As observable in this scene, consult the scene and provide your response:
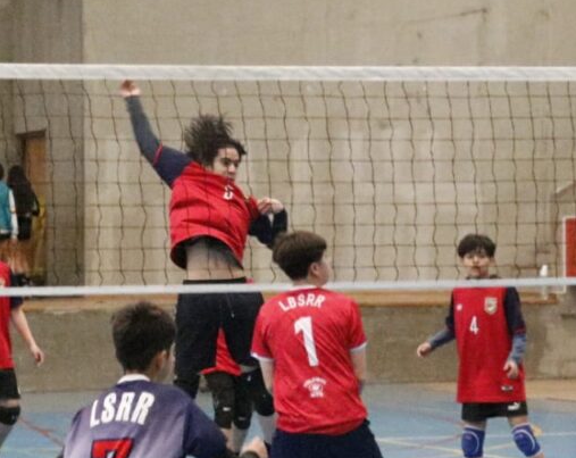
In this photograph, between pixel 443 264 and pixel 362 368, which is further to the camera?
pixel 443 264

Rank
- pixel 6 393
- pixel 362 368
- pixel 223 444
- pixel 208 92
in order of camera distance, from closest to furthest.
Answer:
1. pixel 223 444
2. pixel 362 368
3. pixel 6 393
4. pixel 208 92

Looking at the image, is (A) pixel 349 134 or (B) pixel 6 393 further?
(A) pixel 349 134

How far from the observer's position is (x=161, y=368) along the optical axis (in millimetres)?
5540

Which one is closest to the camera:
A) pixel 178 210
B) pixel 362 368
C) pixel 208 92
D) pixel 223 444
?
pixel 223 444

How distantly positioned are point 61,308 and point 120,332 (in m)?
16.2

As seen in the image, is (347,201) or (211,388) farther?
(347,201)

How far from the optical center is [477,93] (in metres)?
22.3

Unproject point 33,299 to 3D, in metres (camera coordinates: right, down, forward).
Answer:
(-3.03, 0.84, 22.60)

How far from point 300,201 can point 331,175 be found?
0.49 meters

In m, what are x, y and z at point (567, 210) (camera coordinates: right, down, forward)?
(3.37, -0.22, 22.67)

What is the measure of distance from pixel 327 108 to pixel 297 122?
415mm

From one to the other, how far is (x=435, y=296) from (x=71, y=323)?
4336mm

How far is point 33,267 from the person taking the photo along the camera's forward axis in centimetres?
2419

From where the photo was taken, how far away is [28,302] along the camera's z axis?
72.2ft

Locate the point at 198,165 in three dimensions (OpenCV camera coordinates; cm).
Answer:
(-51, -36, 1083)

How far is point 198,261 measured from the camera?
10821 mm

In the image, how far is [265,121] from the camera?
22.9 metres

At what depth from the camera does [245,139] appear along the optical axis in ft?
74.6

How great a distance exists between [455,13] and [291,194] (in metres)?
2.94

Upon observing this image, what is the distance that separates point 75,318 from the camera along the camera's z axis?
2127 centimetres

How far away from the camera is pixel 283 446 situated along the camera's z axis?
320 inches

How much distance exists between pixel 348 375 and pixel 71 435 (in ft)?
9.58
